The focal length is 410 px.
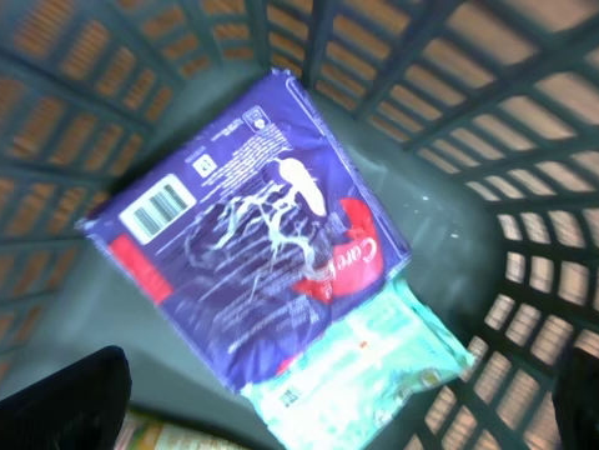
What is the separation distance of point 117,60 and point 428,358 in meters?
0.218

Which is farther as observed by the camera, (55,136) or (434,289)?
(434,289)

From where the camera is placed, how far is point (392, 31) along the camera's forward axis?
0.141 m

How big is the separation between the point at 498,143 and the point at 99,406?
170 mm

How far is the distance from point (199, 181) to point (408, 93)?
10.5cm

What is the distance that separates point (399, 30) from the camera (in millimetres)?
138

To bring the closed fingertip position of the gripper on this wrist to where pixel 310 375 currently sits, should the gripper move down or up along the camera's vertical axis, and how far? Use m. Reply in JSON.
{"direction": "down", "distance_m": 0.055}

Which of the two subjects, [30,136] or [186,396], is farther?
[186,396]

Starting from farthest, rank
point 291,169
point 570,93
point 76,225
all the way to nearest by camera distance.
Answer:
1. point 76,225
2. point 291,169
3. point 570,93

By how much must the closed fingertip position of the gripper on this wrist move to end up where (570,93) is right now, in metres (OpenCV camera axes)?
(0.075, -0.074, 0.021)

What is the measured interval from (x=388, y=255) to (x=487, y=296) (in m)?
0.095

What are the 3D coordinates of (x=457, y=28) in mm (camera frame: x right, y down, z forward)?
(49, -60, 120)

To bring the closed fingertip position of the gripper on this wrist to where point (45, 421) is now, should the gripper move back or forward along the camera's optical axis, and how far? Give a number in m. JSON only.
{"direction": "back", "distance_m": 0.021}

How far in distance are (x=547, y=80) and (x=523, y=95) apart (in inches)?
0.54

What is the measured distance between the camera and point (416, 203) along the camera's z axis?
0.843ft

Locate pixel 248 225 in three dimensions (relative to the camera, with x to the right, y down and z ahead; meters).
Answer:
(-0.024, 0.000, 0.197)

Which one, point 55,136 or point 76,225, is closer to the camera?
point 55,136

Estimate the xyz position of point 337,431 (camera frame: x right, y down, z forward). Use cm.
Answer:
(2.3, 12.4, 24.1)

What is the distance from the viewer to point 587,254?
17.7cm

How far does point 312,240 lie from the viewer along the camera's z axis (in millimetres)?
196

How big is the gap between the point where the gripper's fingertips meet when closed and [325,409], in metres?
0.165

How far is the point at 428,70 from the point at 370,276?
9.8 cm

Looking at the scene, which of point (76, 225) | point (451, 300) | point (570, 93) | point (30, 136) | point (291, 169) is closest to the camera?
point (570, 93)

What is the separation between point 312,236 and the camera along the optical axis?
0.196 metres

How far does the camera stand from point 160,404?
26.4cm

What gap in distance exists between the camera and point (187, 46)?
20.2 cm

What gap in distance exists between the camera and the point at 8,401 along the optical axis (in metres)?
0.073
